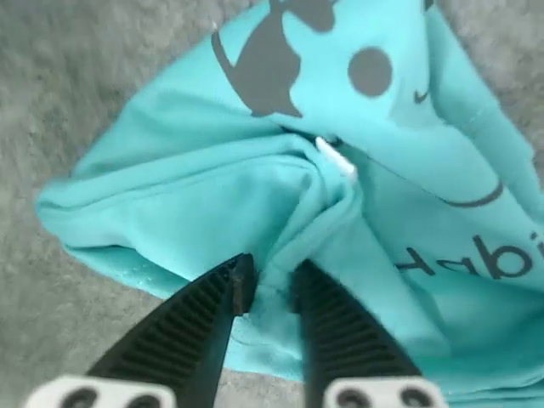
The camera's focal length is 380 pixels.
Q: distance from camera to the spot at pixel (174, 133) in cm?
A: 12.5
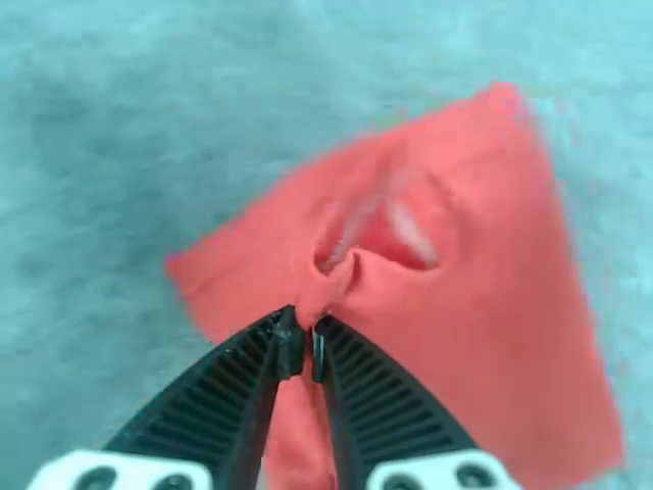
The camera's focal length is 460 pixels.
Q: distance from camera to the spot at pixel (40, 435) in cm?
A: 18.8
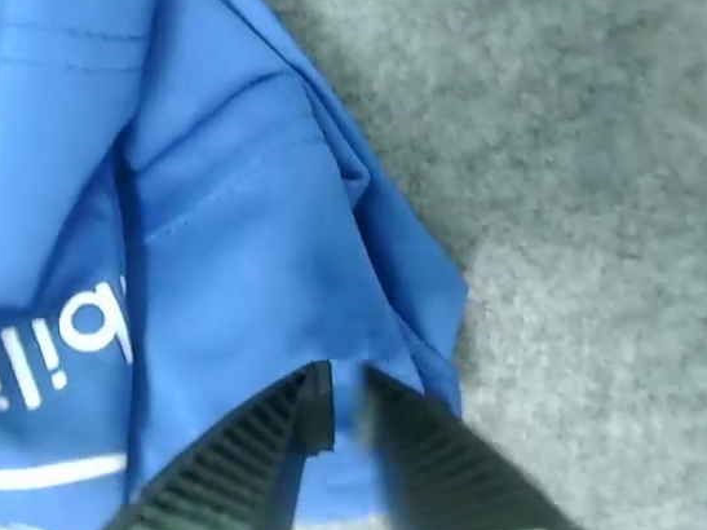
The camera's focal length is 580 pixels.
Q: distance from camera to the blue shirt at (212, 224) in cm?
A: 13.6
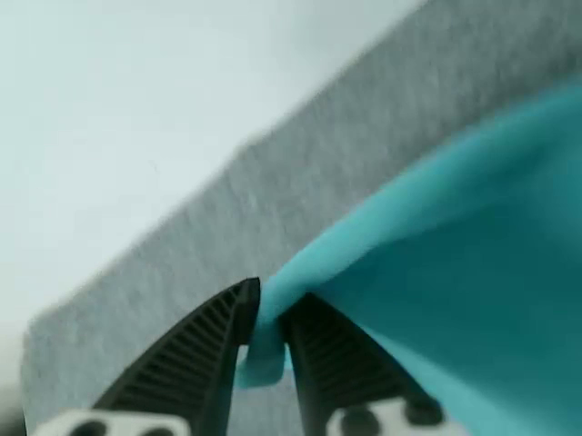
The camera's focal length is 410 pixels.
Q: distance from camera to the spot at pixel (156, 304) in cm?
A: 39.1
